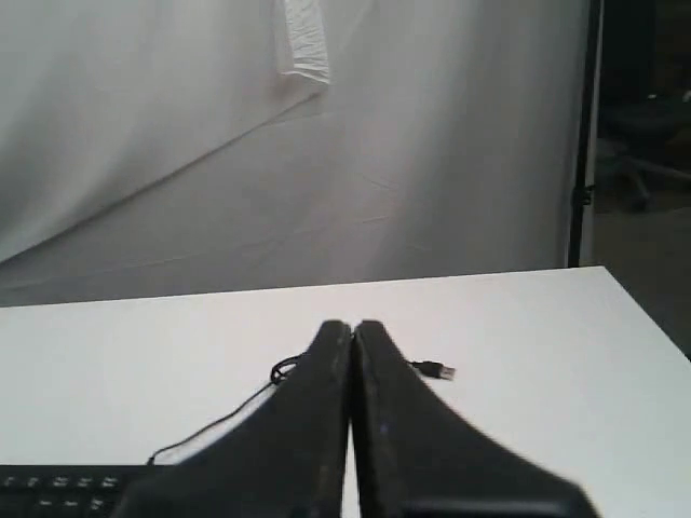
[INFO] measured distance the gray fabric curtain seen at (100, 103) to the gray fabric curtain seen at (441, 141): 25.4 inches.
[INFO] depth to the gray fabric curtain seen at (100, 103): 39.7 inches.
